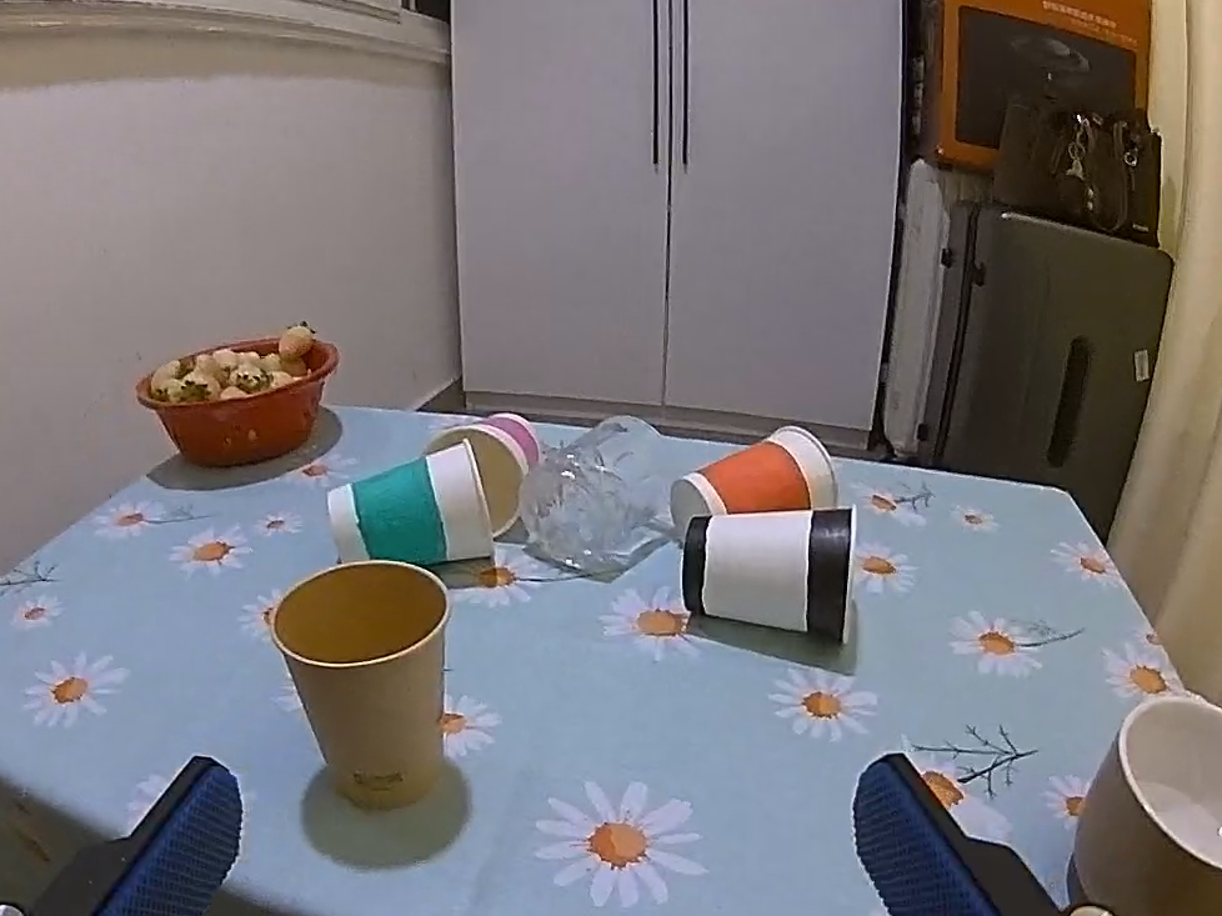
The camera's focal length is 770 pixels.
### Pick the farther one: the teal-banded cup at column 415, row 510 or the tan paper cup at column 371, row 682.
teal-banded cup

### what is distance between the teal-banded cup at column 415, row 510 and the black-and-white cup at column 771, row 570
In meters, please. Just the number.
0.20

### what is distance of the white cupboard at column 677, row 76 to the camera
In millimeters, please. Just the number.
1387

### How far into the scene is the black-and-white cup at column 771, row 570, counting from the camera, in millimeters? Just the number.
380

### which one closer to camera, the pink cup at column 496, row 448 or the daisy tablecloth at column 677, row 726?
daisy tablecloth

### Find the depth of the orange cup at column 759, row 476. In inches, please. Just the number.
18

